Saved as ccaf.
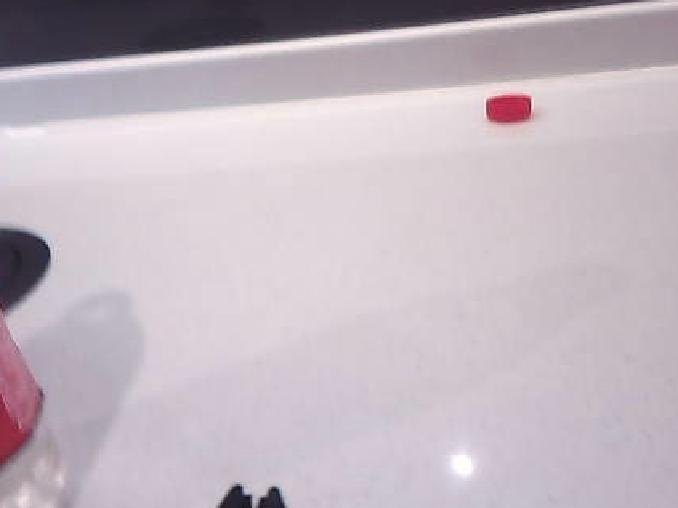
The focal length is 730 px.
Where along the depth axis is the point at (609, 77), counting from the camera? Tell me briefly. Roughly 61.7 cm from the viewpoint.
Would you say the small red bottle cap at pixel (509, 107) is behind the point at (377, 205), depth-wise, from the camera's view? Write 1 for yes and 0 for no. 1
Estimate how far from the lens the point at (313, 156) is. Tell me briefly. Around 52.5 cm.
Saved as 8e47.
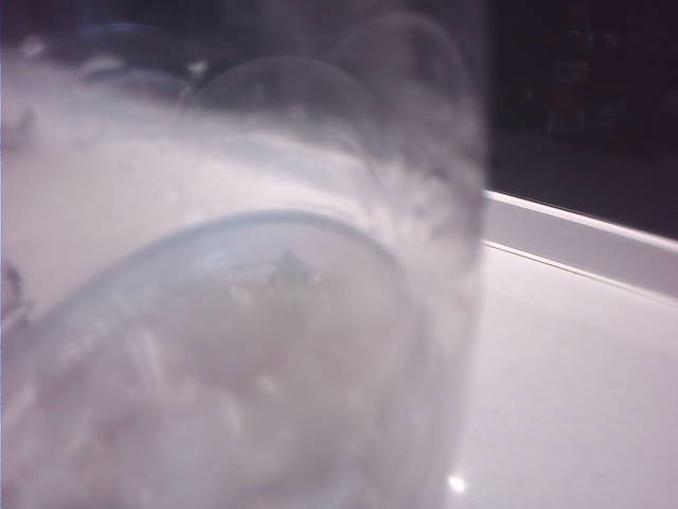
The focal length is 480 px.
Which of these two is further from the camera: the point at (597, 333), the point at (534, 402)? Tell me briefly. The point at (597, 333) is further away.
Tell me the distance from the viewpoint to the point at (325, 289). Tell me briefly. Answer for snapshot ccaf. Roughly 35.9 cm.
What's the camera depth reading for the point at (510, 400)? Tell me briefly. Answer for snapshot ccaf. Looks like 27.6 cm.
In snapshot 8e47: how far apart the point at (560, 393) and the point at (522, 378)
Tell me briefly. Just about 2.5 cm.
